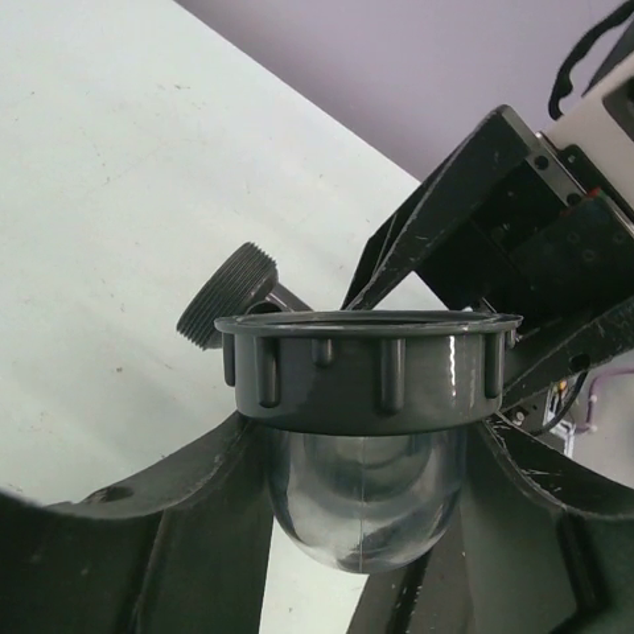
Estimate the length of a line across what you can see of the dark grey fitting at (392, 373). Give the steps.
Actual size ≈ 6.3 cm
Endpoints: (225, 373), (502, 373)
Size in pixels = 502 - 225 = 277 px
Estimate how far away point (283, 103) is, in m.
0.728
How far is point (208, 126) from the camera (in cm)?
61.8
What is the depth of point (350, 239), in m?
0.620
